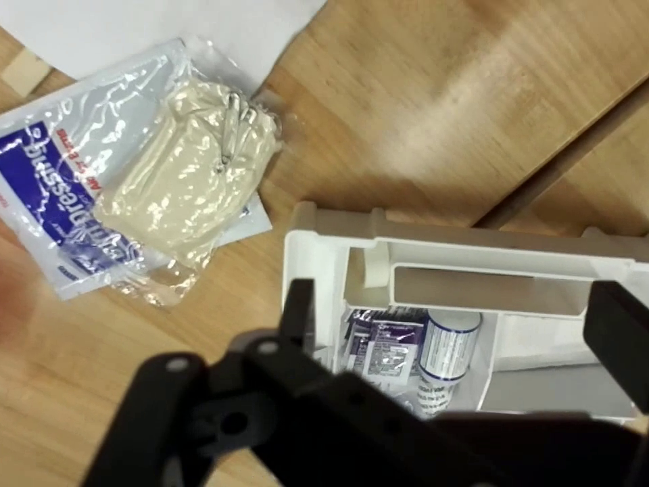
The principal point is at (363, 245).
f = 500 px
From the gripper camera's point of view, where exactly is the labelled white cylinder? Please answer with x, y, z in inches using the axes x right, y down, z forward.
[2.1, 2.4, 11.5]
